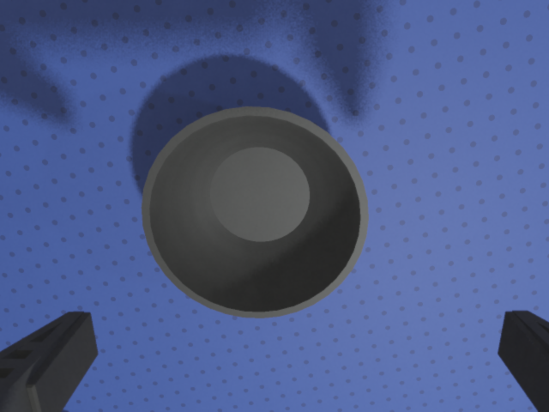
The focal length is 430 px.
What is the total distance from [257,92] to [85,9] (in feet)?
0.240

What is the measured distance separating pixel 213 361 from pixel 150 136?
0.119 m

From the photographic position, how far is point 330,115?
0.178 m

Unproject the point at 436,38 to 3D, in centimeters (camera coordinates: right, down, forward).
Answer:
(6.4, -6.6, 16.7)

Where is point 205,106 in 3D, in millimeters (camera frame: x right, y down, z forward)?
(-29, -41, 179)

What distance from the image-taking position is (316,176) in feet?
0.590

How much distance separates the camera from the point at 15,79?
0.177 meters

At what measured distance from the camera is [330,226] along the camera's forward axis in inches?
7.11

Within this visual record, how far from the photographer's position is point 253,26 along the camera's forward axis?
0.550 ft

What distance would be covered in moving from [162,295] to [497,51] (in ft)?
0.599

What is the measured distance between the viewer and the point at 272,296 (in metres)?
0.179

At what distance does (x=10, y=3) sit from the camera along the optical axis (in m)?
0.168

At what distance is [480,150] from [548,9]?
0.058 m

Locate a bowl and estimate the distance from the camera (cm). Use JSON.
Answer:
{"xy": [255, 212], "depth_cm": 19.0}

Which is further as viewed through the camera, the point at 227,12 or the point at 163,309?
the point at 163,309

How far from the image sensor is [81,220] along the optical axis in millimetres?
198
